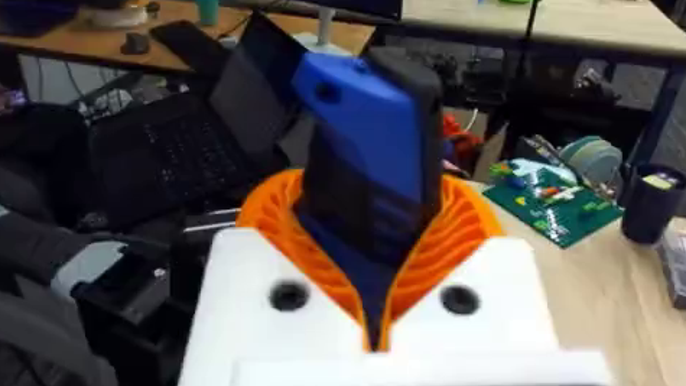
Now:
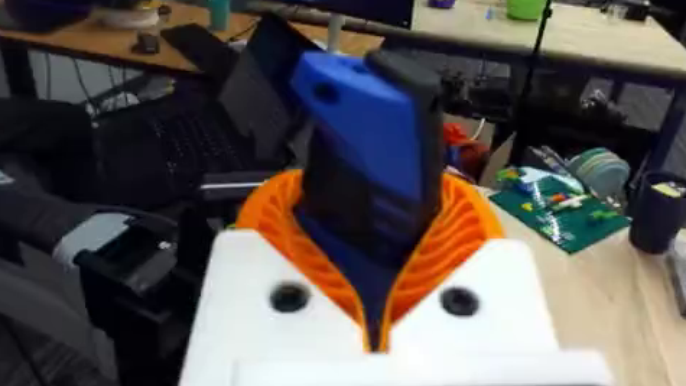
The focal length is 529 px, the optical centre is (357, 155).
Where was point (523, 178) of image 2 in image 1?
[517, 172]
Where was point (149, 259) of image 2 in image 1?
[144, 289]
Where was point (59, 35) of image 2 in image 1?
[47, 37]
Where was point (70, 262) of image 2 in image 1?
[67, 295]
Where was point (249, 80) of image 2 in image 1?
[240, 79]
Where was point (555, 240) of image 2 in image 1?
[548, 234]
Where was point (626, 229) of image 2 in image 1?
[618, 220]
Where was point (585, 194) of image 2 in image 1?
[578, 185]
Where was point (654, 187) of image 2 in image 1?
[644, 179]
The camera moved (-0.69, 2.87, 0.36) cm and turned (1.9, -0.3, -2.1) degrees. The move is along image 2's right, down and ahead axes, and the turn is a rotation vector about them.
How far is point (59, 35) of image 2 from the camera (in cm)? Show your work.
Same point in image 1: (47, 37)
Lens distortion: small
Corrected for the turn = (47, 37) rotated by (-1.9, 0.3, 2.1) degrees = (57, 45)
Parallax in y = 45 - 35 = 10 px
Pixels from centre = 45 - 155 = -110 px
Depth = (focal length × move down - pixels from centre × move ahead) / parallax = (529 × 2.87 - (-110) × 0.36) / 10 = (1518.23 - (-39.6)) / 10 = 1557.83 / 10 = 155.8 cm
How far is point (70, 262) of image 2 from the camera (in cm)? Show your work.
Same point in image 1: (67, 295)
Lens distortion: small
Corrected for the turn = (67, 295) rotated by (-1.9, 0.3, 2.1) degrees = (63, 303)
Parallax in y = 303 - 262 = 41 px
Pixels from centre = 303 - 155 = 148 px
Depth = (focal length × move down - pixels from centre × move ahead) / parallax = (529 × 2.87 - 148 × 0.36) / 41 = (1518.23 - 53.28) / 41 = 1464.95 / 41 = 35.7 cm
